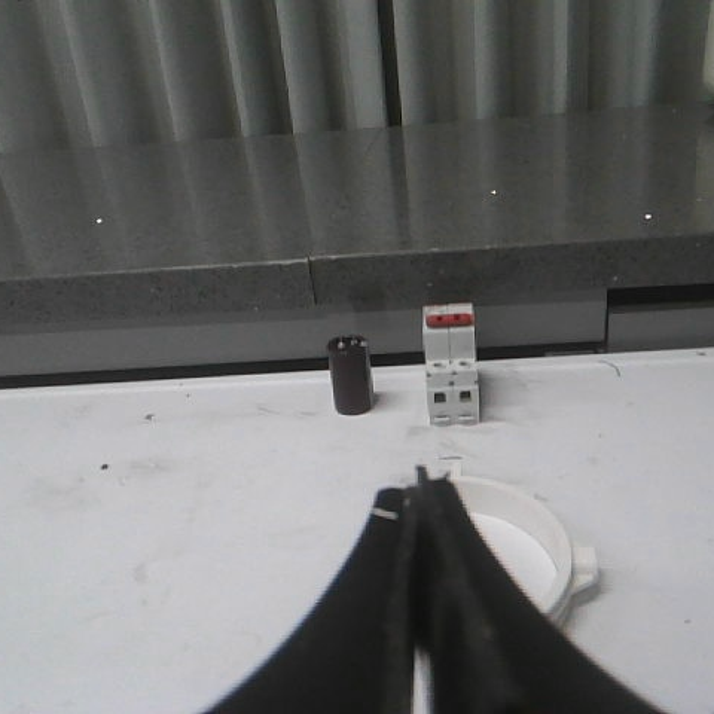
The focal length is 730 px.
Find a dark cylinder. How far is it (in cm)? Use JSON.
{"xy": [348, 357], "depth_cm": 51.0}
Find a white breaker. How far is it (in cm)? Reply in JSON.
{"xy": [448, 323], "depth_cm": 49.3}
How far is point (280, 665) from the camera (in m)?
0.07
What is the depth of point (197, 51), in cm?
112.2
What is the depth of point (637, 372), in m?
0.55
